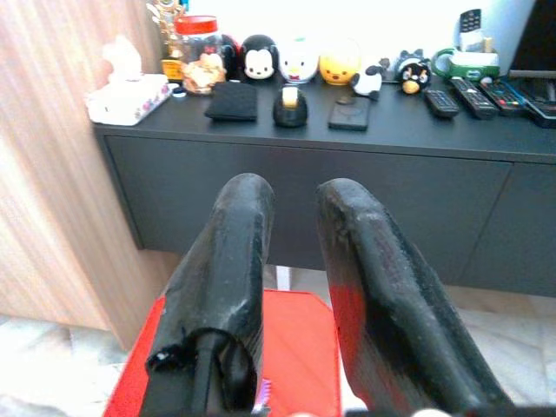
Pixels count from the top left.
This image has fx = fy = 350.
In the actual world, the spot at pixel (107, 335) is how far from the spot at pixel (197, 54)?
Roughly 0.757 m in a straight line.
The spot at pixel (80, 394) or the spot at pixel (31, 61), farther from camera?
My answer is the spot at pixel (80, 394).
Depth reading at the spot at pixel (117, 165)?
Roughly 0.737 m from the viewpoint.
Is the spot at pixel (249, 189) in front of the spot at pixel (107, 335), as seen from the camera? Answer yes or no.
yes
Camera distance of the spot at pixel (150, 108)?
The camera is 0.734 m from the spot at pixel (150, 108).
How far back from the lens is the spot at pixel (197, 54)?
Roughly 0.787 m.
